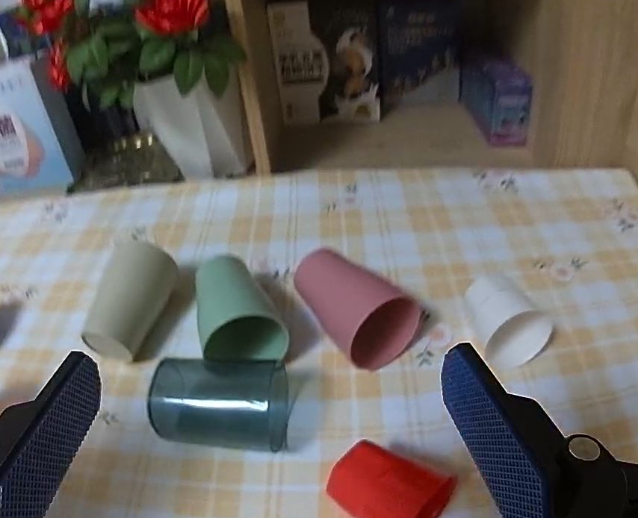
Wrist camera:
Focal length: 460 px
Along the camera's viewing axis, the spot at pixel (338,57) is 0.709 m out.
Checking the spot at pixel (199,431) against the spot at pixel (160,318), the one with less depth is the spot at pixel (199,431).
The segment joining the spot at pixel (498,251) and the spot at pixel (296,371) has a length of 0.256 m.
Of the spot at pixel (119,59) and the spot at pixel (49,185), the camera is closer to the spot at pixel (119,59).
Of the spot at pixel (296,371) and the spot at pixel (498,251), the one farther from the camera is the spot at pixel (498,251).
